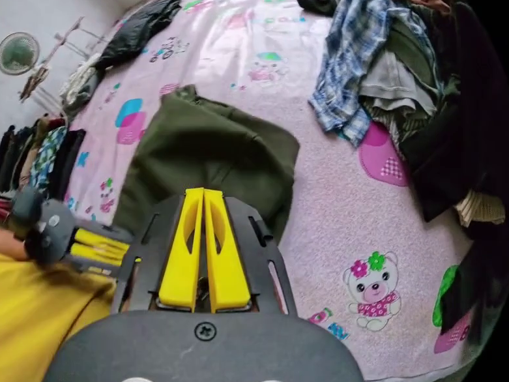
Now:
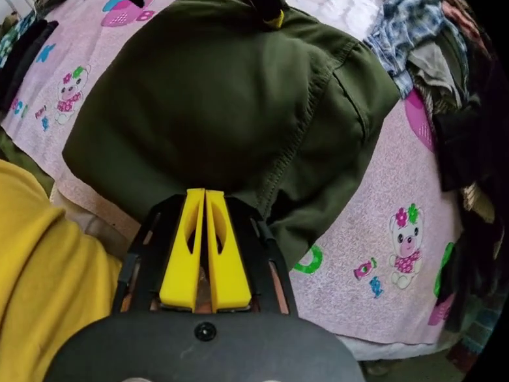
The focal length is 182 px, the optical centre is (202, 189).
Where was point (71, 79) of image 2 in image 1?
[105, 187]
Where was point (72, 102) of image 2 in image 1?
[109, 206]
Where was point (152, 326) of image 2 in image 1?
on the gripper
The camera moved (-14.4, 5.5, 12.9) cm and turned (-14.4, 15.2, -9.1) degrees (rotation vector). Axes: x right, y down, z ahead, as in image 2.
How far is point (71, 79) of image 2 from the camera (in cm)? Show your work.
Match in image 1: (105, 187)
Lens distortion: too large to triangulate
Depth by eye ≈ 30.7 cm
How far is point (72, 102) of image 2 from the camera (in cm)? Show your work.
Match in image 1: (109, 206)
Lens distortion: too large to triangulate
Depth by eye ≈ 29.8 cm
